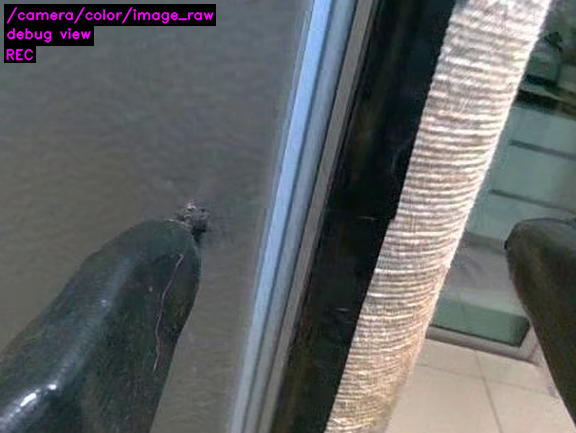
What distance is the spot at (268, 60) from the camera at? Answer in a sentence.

From the viewpoint of this photo, the spot at (268, 60) is 8.8 centimeters away.

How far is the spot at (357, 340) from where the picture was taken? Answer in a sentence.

The depth of the spot at (357, 340) is 10.5 centimeters.

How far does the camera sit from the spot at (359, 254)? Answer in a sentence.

Relative to the camera, the spot at (359, 254) sits at a depth of 9.4 centimeters.

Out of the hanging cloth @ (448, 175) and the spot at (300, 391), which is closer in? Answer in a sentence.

Between the hanging cloth @ (448, 175) and the spot at (300, 391), the one closer to the camera is the hanging cloth @ (448, 175).

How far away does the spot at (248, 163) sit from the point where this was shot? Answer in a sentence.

The distance between the lens and the spot at (248, 163) is 10.0 centimeters.

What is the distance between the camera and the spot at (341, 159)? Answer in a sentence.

Judging by eye, the spot at (341, 159) is 8.6 centimeters from the camera.

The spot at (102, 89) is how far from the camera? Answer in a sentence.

The spot at (102, 89) is at a depth of 9.9 centimeters.

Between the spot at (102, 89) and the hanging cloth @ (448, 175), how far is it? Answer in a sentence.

As the crow flies, the hanging cloth @ (448, 175) to the spot at (102, 89) is 7.0 centimeters.

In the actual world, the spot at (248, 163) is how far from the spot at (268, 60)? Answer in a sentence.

The Euclidean distance from the spot at (248, 163) to the spot at (268, 60) measures 2.1 centimeters.

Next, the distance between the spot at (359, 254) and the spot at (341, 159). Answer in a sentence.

The estimated distance from the spot at (341, 159) to the spot at (359, 254) is 1.9 centimeters.

